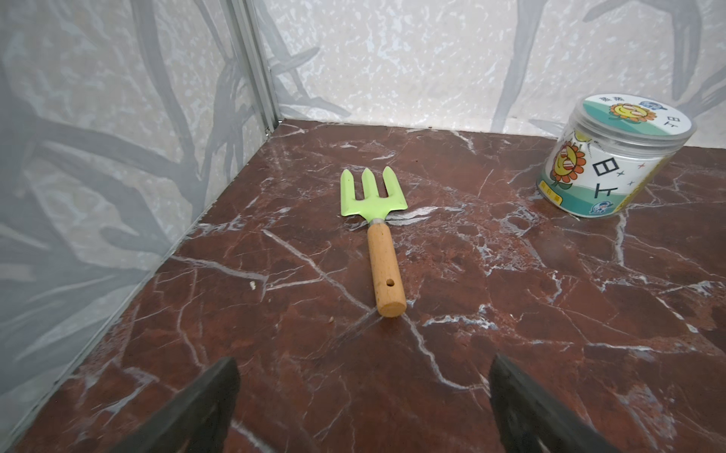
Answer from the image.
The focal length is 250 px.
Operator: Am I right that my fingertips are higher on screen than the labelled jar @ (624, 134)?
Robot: no
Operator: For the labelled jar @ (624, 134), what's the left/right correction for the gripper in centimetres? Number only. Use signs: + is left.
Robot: -21.4
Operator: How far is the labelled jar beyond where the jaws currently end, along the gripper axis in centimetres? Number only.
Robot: 15.4
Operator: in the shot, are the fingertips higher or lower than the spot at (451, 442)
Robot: higher
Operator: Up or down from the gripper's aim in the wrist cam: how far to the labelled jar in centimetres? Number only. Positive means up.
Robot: 5.7
